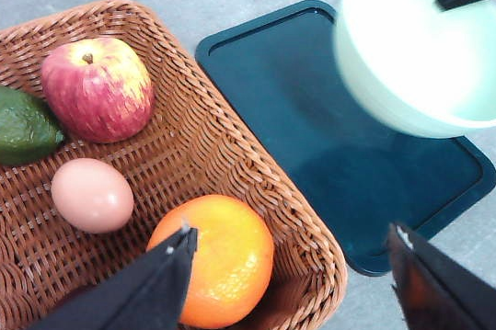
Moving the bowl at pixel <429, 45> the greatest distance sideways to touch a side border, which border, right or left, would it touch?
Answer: Left
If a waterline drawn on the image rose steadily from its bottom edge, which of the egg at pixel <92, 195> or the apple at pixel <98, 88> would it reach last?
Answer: The apple
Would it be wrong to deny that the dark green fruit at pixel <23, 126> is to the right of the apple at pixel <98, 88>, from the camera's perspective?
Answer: No
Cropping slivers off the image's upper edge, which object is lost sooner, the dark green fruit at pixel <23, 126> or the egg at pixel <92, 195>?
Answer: The dark green fruit
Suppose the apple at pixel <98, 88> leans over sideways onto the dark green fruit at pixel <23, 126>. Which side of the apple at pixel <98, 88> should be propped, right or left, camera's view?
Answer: Left
